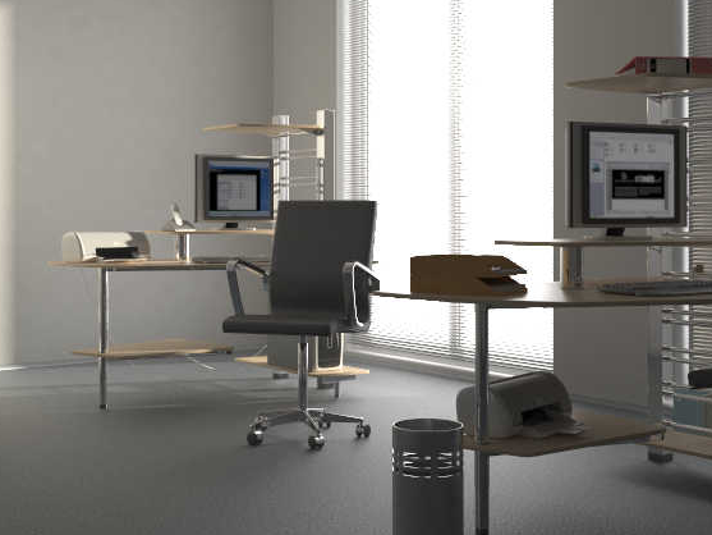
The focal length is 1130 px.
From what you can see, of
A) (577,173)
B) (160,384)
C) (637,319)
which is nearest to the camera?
(577,173)

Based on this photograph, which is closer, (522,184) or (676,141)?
(676,141)

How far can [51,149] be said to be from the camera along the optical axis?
732 cm

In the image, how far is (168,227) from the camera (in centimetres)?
610

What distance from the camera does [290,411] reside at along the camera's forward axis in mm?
5077

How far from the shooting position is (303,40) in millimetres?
7978

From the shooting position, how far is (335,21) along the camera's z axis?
766 cm

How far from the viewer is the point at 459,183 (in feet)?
22.3

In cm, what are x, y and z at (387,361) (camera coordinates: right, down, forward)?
(20, 60, 731)

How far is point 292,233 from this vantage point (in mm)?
5274

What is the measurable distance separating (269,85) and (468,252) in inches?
93.2

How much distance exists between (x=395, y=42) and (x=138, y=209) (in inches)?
81.9

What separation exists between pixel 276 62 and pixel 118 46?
124 centimetres

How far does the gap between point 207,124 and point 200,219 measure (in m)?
1.96

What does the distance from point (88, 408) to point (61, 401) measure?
1.00 ft

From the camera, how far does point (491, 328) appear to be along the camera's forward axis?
6.79 meters

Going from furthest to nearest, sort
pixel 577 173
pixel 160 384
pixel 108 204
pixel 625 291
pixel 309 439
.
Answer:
pixel 108 204 → pixel 160 384 → pixel 309 439 → pixel 577 173 → pixel 625 291

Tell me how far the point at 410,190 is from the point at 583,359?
6.21ft

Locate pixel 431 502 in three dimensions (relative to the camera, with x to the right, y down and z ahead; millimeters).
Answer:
(214, 664, 3256)

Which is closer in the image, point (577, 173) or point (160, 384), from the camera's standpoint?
point (577, 173)

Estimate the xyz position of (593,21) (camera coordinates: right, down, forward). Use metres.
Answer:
(1.23, -1.28, 5.83)

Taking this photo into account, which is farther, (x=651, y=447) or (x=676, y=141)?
(x=651, y=447)

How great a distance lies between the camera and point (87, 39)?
24.4 ft
